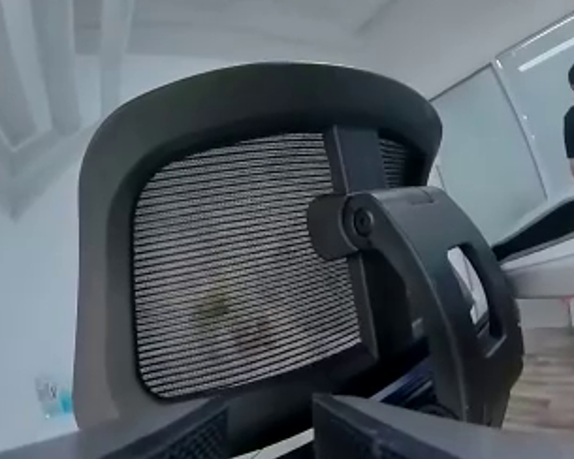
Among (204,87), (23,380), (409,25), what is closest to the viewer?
(204,87)

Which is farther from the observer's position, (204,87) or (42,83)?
(42,83)

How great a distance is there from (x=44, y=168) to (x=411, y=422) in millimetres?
1386

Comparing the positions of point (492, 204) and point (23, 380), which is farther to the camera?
point (492, 204)

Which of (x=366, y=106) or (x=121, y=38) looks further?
(x=121, y=38)

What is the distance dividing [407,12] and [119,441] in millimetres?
3157

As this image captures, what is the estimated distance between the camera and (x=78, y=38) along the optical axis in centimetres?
117.1

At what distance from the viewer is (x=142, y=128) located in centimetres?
10.8

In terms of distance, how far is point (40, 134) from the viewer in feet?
3.107

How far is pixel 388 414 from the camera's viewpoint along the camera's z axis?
0.075m

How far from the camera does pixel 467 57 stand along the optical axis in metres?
2.072

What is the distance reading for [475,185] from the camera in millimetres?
2391

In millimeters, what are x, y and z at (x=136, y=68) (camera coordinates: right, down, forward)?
(-796, -889, 1317)

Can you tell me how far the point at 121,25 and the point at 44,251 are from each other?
0.849 m

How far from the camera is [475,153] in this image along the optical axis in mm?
2342

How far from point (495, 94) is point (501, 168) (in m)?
0.638

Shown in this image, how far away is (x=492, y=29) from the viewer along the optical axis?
6.053ft

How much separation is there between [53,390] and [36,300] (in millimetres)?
343

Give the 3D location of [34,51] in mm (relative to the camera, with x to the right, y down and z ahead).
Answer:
(-736, -553, 594)

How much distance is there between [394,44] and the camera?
2.388 metres

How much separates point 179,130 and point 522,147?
2841 mm

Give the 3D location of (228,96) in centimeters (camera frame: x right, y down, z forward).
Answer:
(-2.4, -5.6, 11.2)

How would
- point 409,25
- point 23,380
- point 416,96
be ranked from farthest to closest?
point 409,25 → point 23,380 → point 416,96
